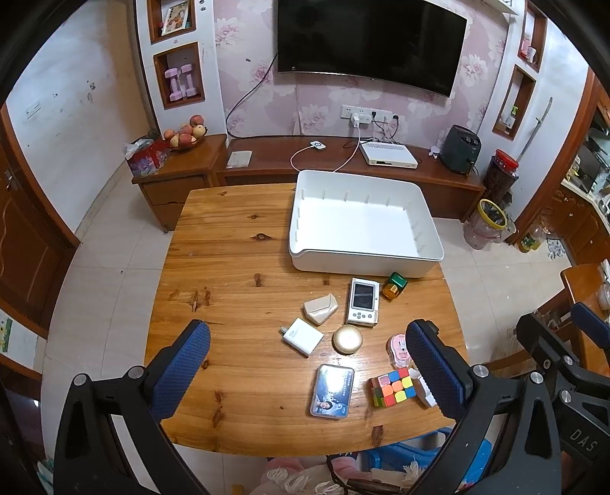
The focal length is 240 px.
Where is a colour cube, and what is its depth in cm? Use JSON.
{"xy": [393, 387], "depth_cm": 29.4}
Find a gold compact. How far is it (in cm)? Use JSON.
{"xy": [348, 339], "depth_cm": 37.3}
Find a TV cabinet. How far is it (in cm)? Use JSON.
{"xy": [350, 168], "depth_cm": 115.7}
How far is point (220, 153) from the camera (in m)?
1.124
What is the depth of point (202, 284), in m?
0.439
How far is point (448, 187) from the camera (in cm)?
122.4
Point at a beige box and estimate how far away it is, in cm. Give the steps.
Pixel: (320, 307)
Opposite edges: (305, 316), (337, 305)
Size in pixels = sqrt((337 - 305)**2 + (316 - 305)**2) = 34 px
Actual size ~ 6.1 cm
Depth = focal length * actual size / size in pixels = 240 * 6.1 / 34 = 43.1 cm
